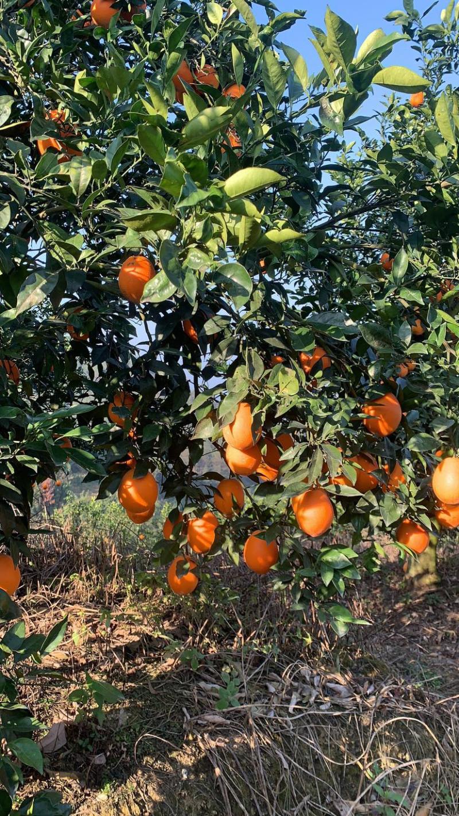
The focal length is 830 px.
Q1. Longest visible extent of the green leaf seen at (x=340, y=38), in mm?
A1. 95 millimeters

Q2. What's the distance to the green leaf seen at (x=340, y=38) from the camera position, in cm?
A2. 128 centimeters

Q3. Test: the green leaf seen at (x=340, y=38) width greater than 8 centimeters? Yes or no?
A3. No

